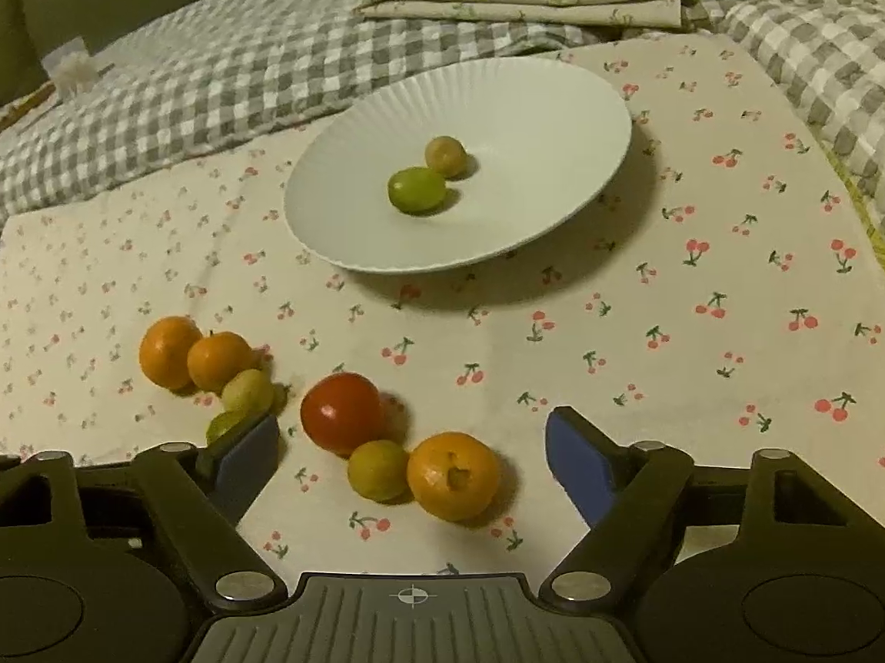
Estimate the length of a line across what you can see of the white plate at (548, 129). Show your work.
Physical size ≈ 20.7 cm
Edge pixels: (288, 221), (626, 108)
Size in pixels = √((626 - 288)² + (221 - 108)²) = 356 px
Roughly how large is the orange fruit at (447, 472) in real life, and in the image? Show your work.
Physical size ≈ 3.5 cm
Edge pixels: (415, 449), (491, 503)
Size in pixels = √((491 - 415)² + (503 - 449)²) = 93 px
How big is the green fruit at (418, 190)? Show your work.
Physical size ≈ 3.5 cm
Edge pixels: (387, 190), (446, 190)
Size in pixels = 446 - 387 = 59 px
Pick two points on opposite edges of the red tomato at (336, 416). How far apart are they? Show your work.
Physical size ≈ 3.6 cm
Edge pixels: (307, 433), (378, 393)
Size in pixels = √((378 - 307)² + (433 - 393)²) = 81 px
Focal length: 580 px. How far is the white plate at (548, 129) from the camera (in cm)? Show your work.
Distance = focal length · physical size / size in pixels = 580 · 20.7 / 356 = 33.7 cm
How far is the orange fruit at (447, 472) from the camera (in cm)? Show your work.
Distance = focal length · physical size / size in pixels = 580 · 3.5 / 93 = 21.8 cm
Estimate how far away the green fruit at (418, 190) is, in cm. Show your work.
Distance = focal length · physical size / size in pixels = 580 · 3.5 / 59 = 34.4 cm
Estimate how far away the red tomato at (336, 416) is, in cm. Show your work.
Distance = focal length · physical size / size in pixels = 580 · 3.6 / 81 = 25.8 cm
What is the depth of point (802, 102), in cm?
28.1
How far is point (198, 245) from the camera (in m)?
0.412
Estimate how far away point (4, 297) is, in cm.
48.3
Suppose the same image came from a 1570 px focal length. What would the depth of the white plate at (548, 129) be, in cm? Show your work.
Distance = focal length · physical size / size in pixels = 1570 · 20.7 / 356 = 91.3 cm
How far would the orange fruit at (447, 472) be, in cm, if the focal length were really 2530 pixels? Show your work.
Distance = focal length · physical size / size in pixels = 2530 · 3.5 / 93 = 95.2 cm
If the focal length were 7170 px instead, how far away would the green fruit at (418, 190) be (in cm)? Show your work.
Distance = focal length · physical size / size in pixels = 7170 · 3.5 / 59 = 425.3 cm
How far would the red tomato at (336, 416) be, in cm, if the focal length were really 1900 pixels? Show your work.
Distance = focal length · physical size / size in pixels = 1900 · 3.6 / 81 = 84.4 cm
